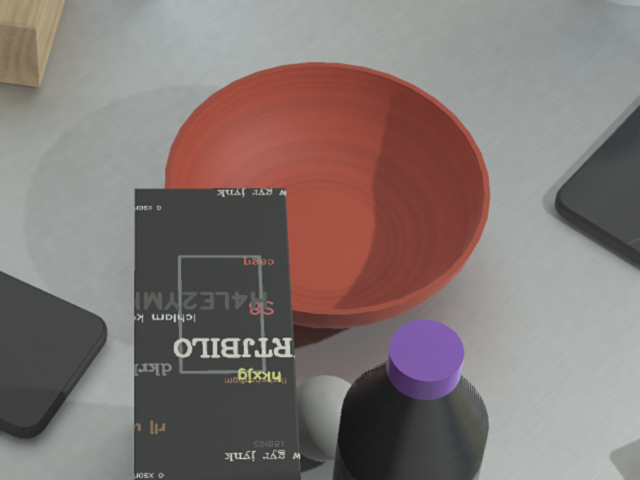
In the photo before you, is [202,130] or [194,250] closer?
[194,250]

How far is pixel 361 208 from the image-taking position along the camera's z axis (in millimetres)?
1123

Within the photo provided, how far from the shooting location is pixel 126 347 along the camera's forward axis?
41.97 inches

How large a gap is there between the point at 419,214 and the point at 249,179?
8.9cm

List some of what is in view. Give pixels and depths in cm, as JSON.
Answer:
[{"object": "bowl", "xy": [346, 183], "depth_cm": 113.2}]

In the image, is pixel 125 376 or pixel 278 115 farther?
pixel 278 115

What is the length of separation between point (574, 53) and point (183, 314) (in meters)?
0.411

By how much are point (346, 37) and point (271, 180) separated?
0.115 m

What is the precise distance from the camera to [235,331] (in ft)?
2.828

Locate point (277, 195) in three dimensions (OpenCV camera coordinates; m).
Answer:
(-0.017, -0.018, 0.906)

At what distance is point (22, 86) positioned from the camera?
1.165m

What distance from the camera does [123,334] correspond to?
1.071m

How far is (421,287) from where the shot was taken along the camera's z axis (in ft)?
3.530

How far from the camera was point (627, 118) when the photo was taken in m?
1.168

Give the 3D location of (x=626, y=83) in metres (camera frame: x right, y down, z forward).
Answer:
(0.166, -0.085, 1.193)

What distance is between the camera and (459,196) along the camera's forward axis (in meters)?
1.102

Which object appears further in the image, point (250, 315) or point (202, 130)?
point (202, 130)
